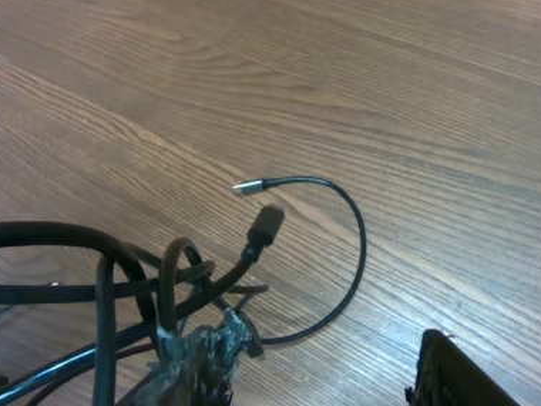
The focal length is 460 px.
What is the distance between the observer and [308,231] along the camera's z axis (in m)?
0.428

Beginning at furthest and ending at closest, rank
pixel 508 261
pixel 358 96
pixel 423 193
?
1. pixel 358 96
2. pixel 423 193
3. pixel 508 261

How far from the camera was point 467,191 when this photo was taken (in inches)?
15.89

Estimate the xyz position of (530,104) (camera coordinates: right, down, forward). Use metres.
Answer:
(0.254, -0.096, 0.419)

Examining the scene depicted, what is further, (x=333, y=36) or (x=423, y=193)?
(x=333, y=36)

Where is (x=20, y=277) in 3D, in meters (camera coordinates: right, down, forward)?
(-0.241, 0.071, 0.486)

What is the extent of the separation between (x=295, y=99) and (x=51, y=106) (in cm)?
28.9

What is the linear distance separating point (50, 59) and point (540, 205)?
1.898 ft

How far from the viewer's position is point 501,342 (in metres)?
0.353

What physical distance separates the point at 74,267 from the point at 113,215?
0.059 m

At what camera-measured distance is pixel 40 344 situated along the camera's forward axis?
17.87 inches

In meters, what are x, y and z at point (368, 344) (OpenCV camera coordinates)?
(0.082, 0.116, 0.380)

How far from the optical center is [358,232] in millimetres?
416

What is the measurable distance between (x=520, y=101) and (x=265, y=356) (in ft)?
1.109

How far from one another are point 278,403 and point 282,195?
18.2 cm

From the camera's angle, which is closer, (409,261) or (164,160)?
(409,261)

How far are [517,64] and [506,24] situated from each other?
53 millimetres

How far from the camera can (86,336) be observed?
445 mm

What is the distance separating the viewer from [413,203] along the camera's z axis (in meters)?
0.413

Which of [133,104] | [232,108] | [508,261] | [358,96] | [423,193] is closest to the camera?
[508,261]

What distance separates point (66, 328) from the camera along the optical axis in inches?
17.85

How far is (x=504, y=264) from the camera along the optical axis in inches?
14.69

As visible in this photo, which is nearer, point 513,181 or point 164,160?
point 513,181
